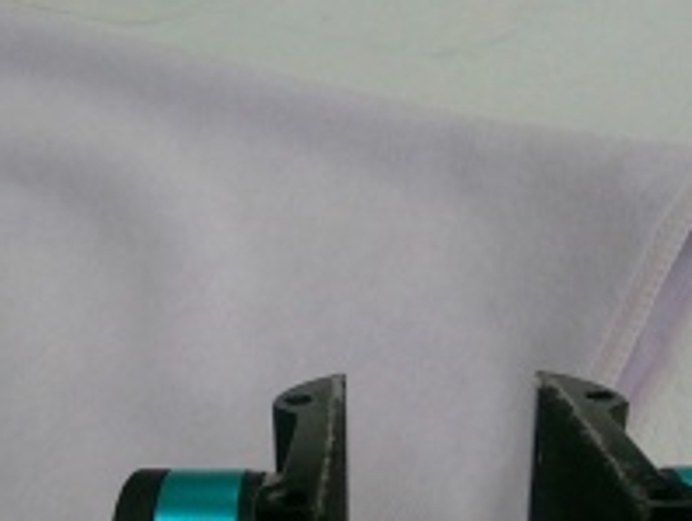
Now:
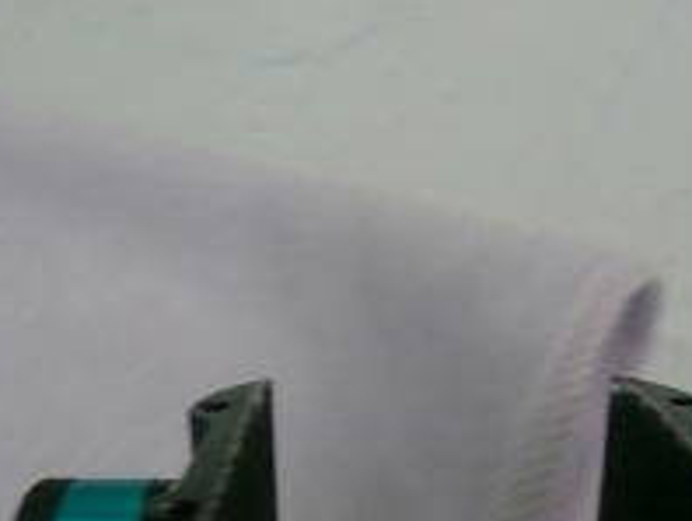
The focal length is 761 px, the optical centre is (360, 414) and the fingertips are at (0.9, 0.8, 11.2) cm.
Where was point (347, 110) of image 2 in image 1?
[495, 87]
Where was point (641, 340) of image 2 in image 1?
out of view
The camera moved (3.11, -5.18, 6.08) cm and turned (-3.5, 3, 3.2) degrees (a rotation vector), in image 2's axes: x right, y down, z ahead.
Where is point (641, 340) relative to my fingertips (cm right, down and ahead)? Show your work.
In image 1: out of view, so can't triangulate
Depth by eye ≈ 14.1 cm
Right of the camera = (x − centre x) × depth ÷ focal length = (641 − 360) × 14.1 ÷ 761 = 5.2 cm
Down from the camera = (y − centre y) × depth ÷ focal length = (340 − 414) × 14.1 ÷ 761 = -1.4 cm
Offset = (right, down, depth) − fingertips = (5.2, -1.4, 14.1) − (0.9, 0.8, 11.2) = (4.3, -2.2, 2.9) cm
Between the fingers? no
